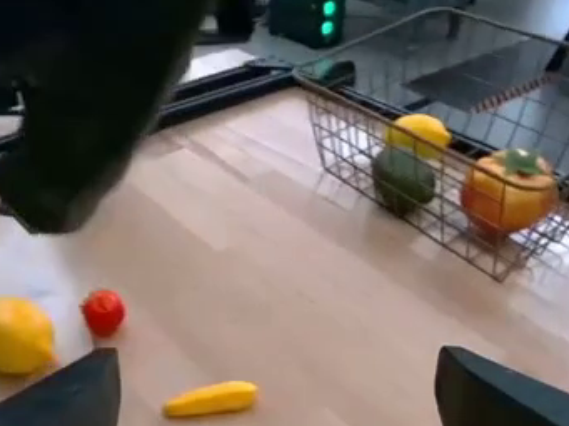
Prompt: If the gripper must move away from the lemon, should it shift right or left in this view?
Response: right

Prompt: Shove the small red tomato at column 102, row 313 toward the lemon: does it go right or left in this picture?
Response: left

